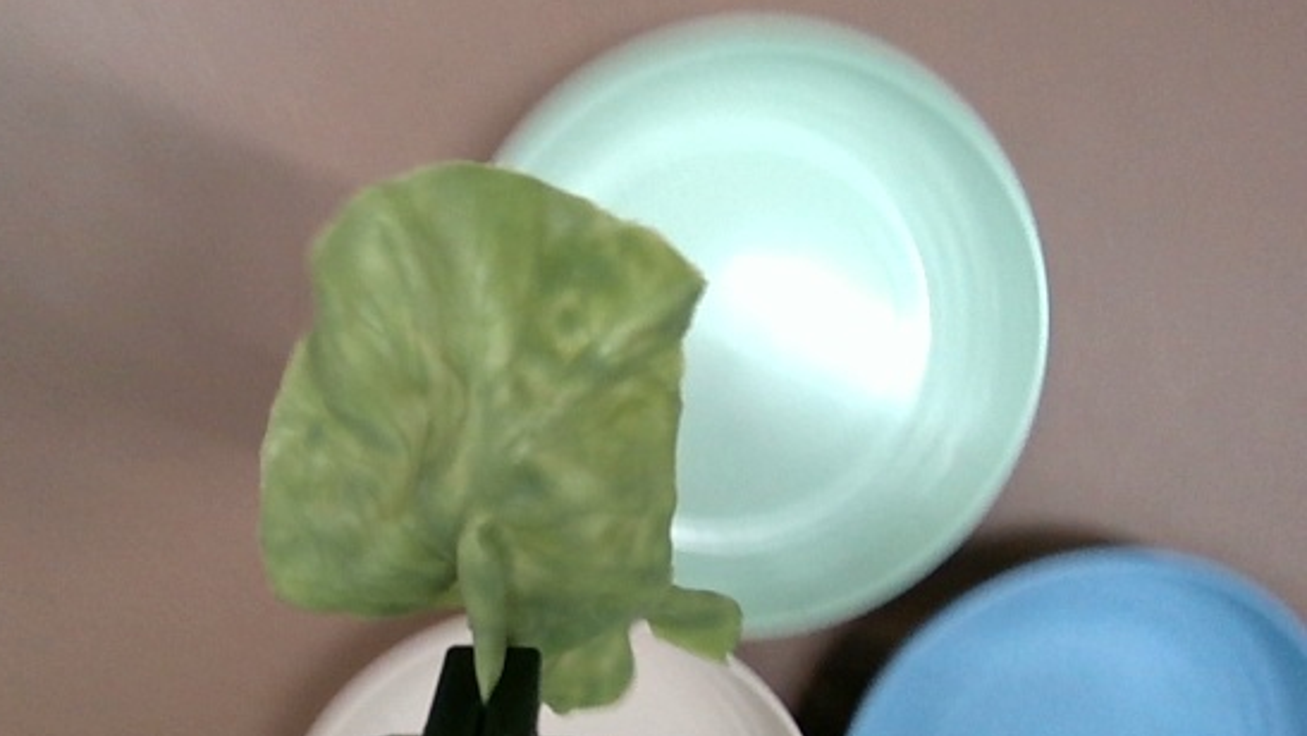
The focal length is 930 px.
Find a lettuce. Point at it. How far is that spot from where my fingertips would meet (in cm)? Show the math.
Where the fingertips would meet: pixel (491, 730), depth ≈ 16.4 cm
Lettuce: pixel (471, 443), depth ≈ 13.4 cm
Ahead = object depth - fingertip depth = 13.4 - 16.4 = -3.0 cm
Right of the fingertips ≈ -0.1 cm
Down from the fingertips ≈ -5.3 cm
Straight-line distance = sqrt(ahead^2 + right^2 + down^2) = sqrt((-3.0)^2 + (-0.1)^2 + (-5.3)^2) = 6.1 cm
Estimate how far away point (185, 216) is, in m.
0.307
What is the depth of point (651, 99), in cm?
29.2
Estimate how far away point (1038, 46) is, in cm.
31.3
